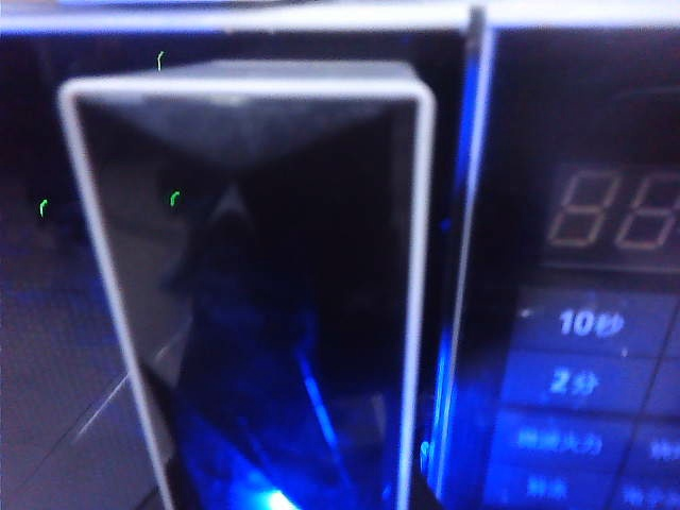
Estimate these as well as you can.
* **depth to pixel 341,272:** 56mm.
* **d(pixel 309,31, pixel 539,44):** 36mm.
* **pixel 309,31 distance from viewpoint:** 79mm.
